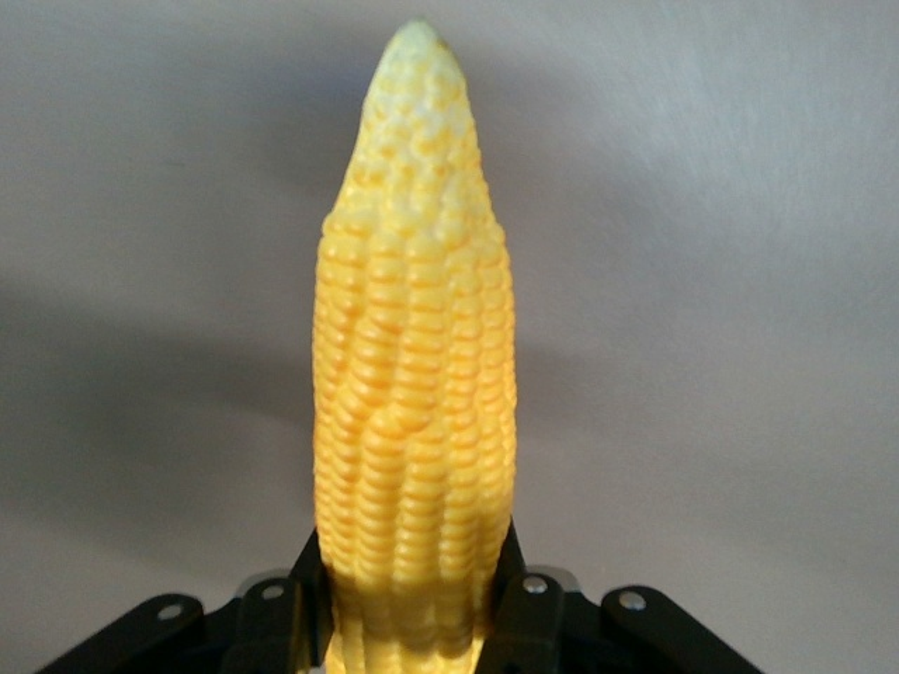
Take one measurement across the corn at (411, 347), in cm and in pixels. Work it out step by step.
Real size ≈ 4.1 cm
Edge pixels: (313, 347), (513, 347)
Size in the image = 513 - 313 = 200 px
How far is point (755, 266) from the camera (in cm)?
18.5
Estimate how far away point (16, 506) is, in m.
0.27
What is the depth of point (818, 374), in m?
0.20
